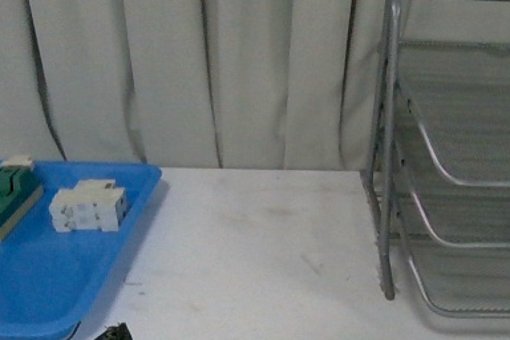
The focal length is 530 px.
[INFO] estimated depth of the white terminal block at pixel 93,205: 60 centimetres.
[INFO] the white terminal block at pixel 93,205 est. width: 9 centimetres.
